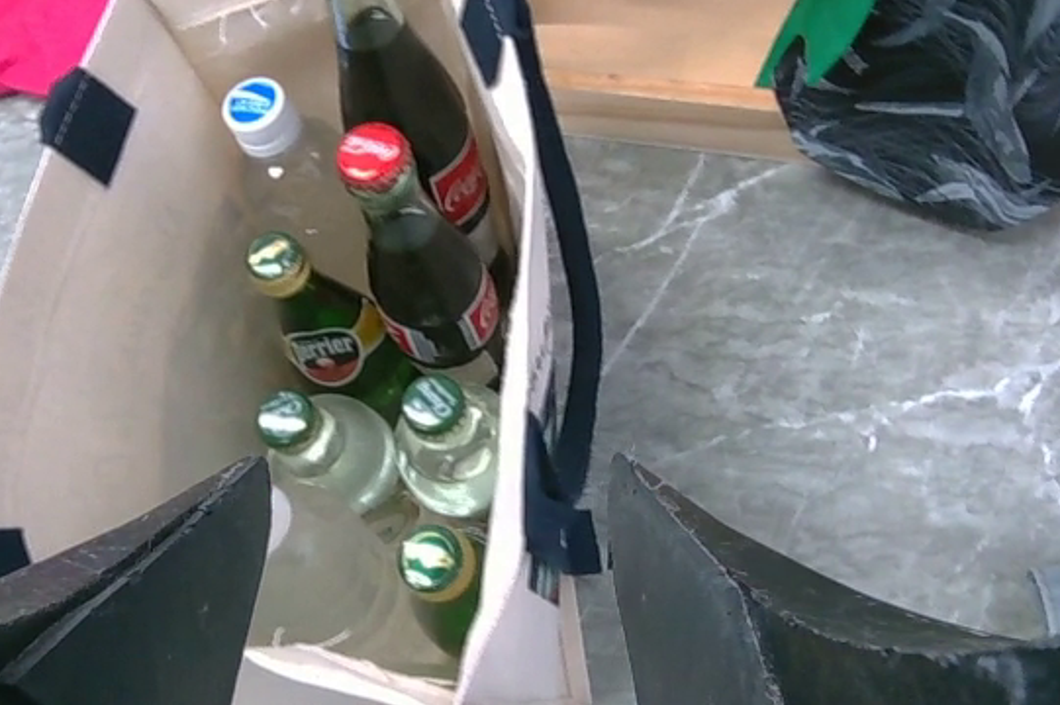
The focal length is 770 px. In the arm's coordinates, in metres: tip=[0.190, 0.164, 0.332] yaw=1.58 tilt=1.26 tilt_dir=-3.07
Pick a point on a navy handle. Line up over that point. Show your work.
Navy handle: at (557, 525)
Where the gripper would land: (500, 546)
Offset right in the picture ≈ 0.015 m
Offset up in the picture ≈ 0.007 m
Picture right, in the arm's axes = (cos(yaw), sin(yaw)) = (cos(1.58), sin(1.58)) = (-0.009, 1.000)
Picture up, in the arm's axes = (-sin(yaw), cos(yaw)) = (-1.000, -0.009)
Move = offset right * picture right + offset up * picture up = 0.015 * (-0.009, 1.000) + 0.007 * (-1.000, -0.009) = (-0.007, 0.015) m
New position = tip + move = (0.190, 0.164) + (-0.007, 0.015) = (0.183, 0.179) m
Distance to move = sqrt((-0.007)^2 + 0.015^2) = 0.017 m
Lined up to begin with (within 0.02 m)? 0.017 < 0.02, so yes
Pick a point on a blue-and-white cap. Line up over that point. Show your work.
Blue-and-white cap: at (265, 124)
Where the gripper would land: (500, 546)
Offset right in the picture ≈ -0.111 m
Offset up in the picture ≈ 0.200 m
Picture right, in the arm's axes = (cos(yaw), sin(yaw)) = (cos(1.58), sin(1.58)) = (-0.009, 1.000)
Picture up, in the arm's axes = (-sin(yaw), cos(yaw)) = (-1.000, -0.009)
Move = offset right * picture right + offset up * picture up = -0.111 * (-0.009, 1.000) + 0.200 * (-1.000, -0.009) = (-0.199, -0.113) m
New position = tip + move = (0.190, 0.164) + (-0.199, -0.113) = (-0.009, 0.051) m
Distance to move = sqrt((-0.199)^2 + (-0.113)^2) = 0.229 m
Lined up to begin with (within 0.02 m)? 0.229 >= 0.02, so no
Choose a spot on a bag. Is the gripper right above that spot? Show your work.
Bag: at (130, 353)
Where the gripper would land: (500, 546)
Offset right in the picture ≈ -0.178 m
Offset up in the picture ≈ 0.103 m
Picture right, in the arm's axes = (cos(yaw), sin(yaw)) = (cos(1.58), sin(1.58)) = (-0.009, 1.000)
Picture up, in the arm's axes = (-sin(yaw), cos(yaw)) = (-1.000, -0.009)
Move = offset right * picture right + offset up * picture up = -0.178 * (-0.009, 1.000) + 0.103 * (-1.000, -0.009) = (-0.101, -0.179) m
New position = tip + move = (0.190, 0.164) + (-0.101, -0.179) = (0.089, -0.015) m
Distance to move = sqrt((-0.101)^2 + (-0.179)^2) = 0.206 m
Lined up (within 0.02 m)? 0.206 >= 0.02, so no
